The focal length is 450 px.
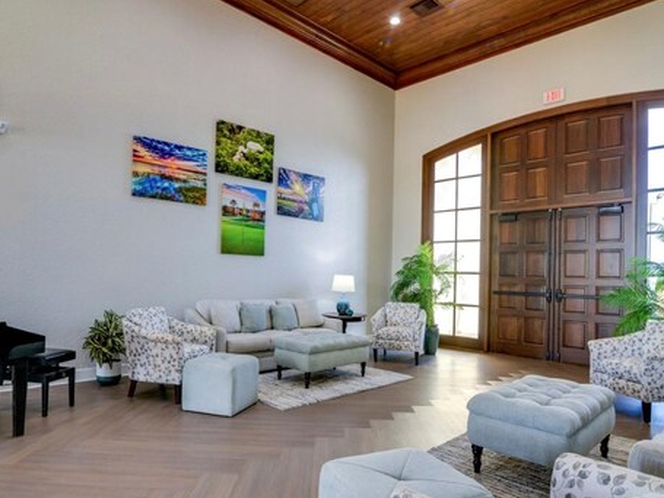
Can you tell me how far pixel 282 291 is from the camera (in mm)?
6683

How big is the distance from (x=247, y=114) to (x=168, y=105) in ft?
3.78

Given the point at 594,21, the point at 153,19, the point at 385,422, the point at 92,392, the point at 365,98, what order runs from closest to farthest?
the point at 385,422 < the point at 92,392 < the point at 153,19 < the point at 594,21 < the point at 365,98

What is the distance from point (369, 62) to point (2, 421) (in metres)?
7.16

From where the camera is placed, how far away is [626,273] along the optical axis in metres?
5.74

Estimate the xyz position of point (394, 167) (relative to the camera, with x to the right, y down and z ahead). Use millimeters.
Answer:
(1187, -1552, 8704)

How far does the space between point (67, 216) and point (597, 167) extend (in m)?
6.64

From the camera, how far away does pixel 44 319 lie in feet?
14.6

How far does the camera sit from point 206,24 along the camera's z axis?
586 cm

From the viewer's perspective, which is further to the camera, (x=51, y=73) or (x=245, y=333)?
(x=245, y=333)

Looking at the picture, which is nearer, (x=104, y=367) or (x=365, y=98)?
(x=104, y=367)

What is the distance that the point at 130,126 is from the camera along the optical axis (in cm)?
515

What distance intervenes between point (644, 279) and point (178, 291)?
5.57 m

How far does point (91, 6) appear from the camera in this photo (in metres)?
4.86

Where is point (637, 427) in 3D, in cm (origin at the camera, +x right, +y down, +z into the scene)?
(252, 148, 376)

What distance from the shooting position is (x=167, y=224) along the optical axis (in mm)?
5439

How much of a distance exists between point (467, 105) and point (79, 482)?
7.38m

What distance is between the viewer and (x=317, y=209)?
7.21 meters

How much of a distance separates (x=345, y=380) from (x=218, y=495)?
2.78 meters

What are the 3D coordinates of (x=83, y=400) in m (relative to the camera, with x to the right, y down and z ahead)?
(-2.23, 1.37, 3.99)

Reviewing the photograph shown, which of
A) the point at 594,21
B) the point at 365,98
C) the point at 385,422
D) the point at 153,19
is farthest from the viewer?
the point at 365,98

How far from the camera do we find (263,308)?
19.4 ft

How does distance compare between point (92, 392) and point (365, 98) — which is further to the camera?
point (365, 98)
